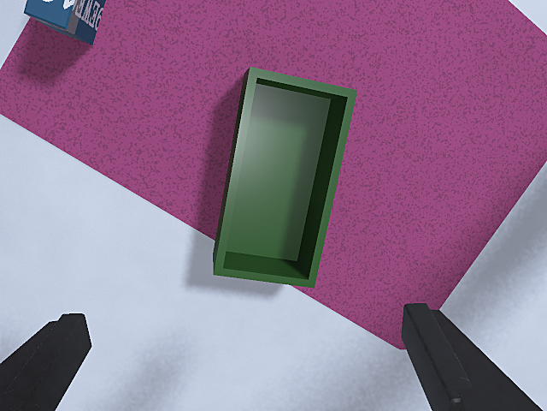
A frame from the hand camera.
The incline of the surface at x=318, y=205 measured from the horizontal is 90 degrees.
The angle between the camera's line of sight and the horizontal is 76 degrees.
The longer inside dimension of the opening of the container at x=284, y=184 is 100 millimetres.
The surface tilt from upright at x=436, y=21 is 90 degrees.
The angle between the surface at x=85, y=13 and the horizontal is 90 degrees.
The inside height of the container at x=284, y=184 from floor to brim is 32 millimetres.
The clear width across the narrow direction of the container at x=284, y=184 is 48 millimetres.
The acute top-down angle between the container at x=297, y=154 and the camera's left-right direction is 79 degrees.
